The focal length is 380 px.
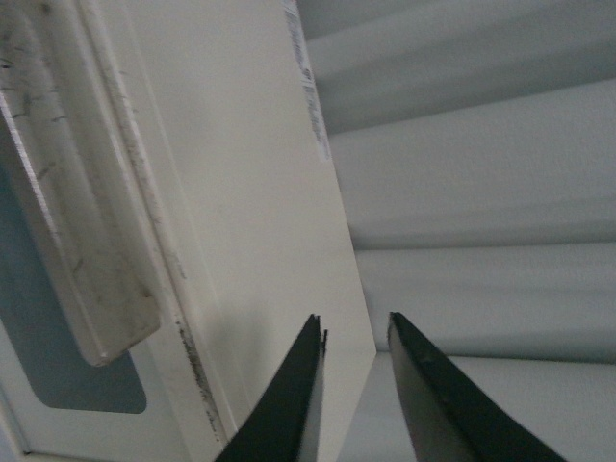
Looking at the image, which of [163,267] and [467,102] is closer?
[163,267]

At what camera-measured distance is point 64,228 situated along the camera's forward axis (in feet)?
0.392

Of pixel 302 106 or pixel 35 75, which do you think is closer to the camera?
pixel 35 75

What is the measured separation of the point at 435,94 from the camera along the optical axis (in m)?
0.280

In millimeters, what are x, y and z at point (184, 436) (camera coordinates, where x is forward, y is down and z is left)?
(165, 87, 54)

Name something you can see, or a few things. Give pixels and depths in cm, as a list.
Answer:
- handle (78, 242): 12.3 cm

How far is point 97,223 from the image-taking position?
0.423ft

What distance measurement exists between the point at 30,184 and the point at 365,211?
0.241 metres

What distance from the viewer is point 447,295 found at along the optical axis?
0.309 meters

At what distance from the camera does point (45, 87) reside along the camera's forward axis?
0.119 meters

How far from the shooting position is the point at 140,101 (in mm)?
133

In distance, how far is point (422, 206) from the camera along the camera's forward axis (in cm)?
29.4

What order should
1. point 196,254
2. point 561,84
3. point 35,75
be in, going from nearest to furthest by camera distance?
point 35,75, point 196,254, point 561,84

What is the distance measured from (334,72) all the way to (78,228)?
235 millimetres

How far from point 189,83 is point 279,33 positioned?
0.399ft

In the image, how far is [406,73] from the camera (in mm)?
281

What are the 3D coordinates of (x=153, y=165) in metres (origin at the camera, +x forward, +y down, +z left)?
(0.135, -0.025, 0.055)

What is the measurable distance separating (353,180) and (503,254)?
4.95 inches
